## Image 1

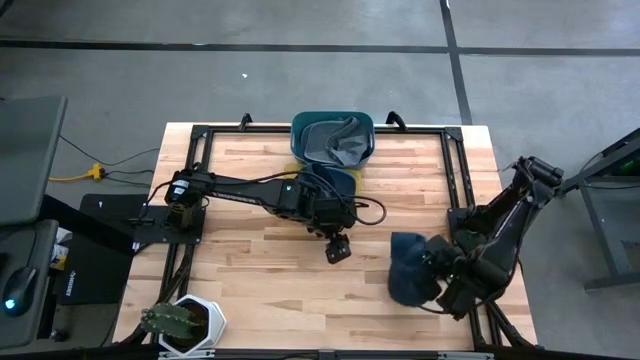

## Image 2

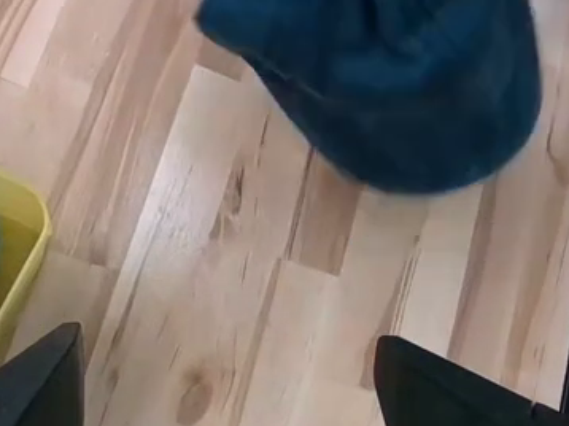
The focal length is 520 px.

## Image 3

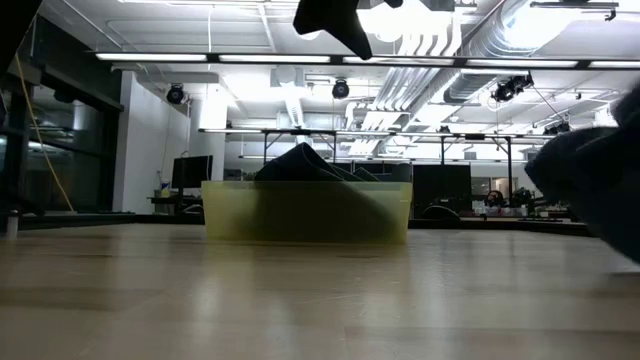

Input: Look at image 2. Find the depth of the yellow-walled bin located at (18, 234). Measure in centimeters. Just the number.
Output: 26.8
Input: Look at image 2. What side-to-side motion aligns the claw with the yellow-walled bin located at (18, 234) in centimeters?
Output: 11.6 left
